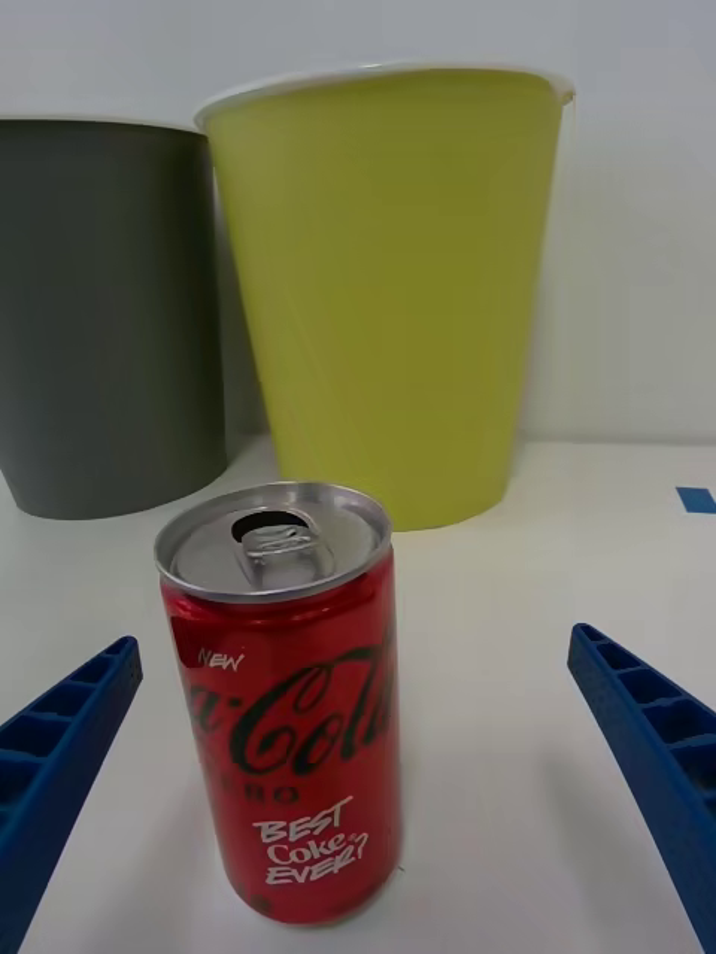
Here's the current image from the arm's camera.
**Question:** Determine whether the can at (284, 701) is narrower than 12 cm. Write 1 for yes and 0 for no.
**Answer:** 1

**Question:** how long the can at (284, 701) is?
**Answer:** 11.1 cm

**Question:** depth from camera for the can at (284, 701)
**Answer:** 11.6 cm

